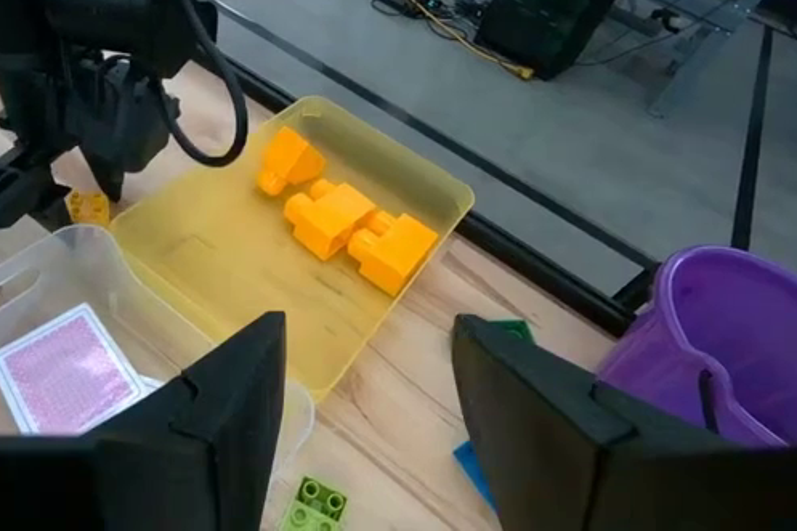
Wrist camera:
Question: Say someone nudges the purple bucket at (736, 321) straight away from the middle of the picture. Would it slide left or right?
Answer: Right

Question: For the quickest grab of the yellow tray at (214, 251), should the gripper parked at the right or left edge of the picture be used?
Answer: Left

